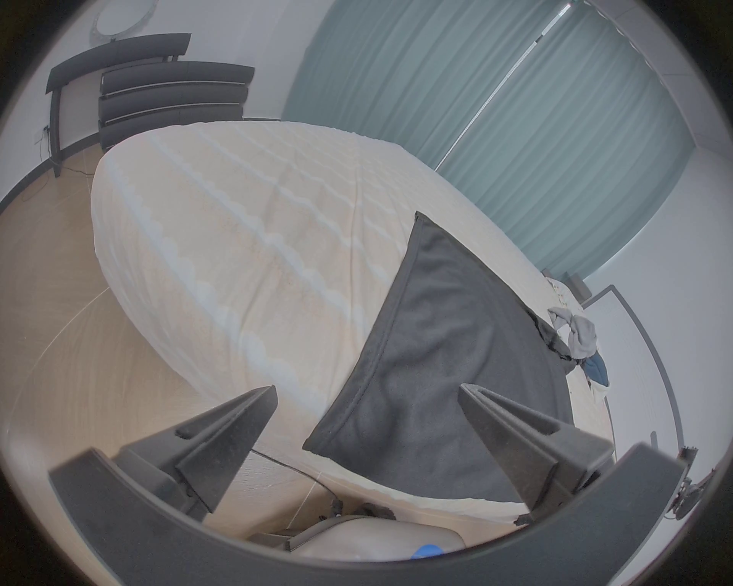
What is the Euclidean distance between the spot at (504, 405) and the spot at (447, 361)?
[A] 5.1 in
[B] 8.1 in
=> [A]
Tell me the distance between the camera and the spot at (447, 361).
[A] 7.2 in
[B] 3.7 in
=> [A]
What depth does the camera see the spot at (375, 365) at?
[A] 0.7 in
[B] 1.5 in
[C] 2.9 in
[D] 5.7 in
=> [D]
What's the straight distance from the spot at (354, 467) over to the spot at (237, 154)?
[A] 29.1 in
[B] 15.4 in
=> [B]
